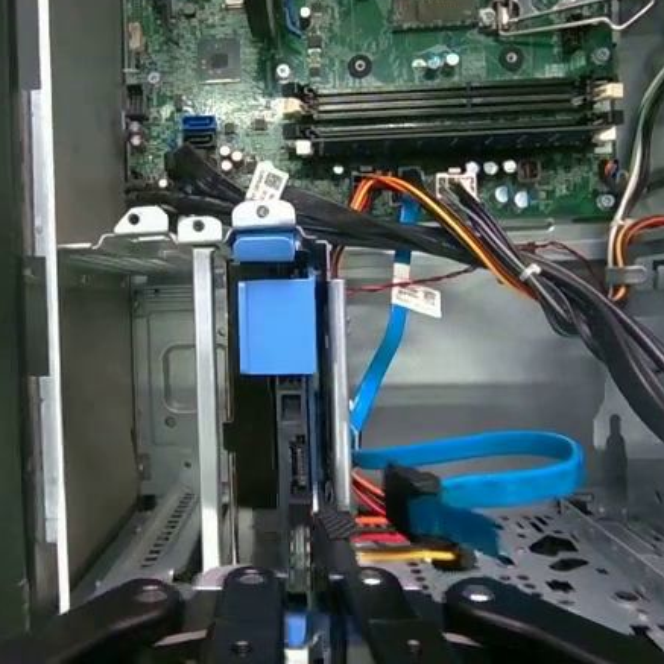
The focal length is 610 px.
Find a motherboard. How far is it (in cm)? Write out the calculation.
Location: (330, 56)
Edges: (125, 76), (614, 76)
Span in pixels = 614 - 125 = 489 px
Real span ≈ 24.2 cm
Distance from the camera = focal length · real span / span in pixels = 610 · 24.2 / 489 = 30.2 cm
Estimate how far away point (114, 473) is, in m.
0.27
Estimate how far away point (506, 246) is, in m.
0.25
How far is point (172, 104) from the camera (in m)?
0.31
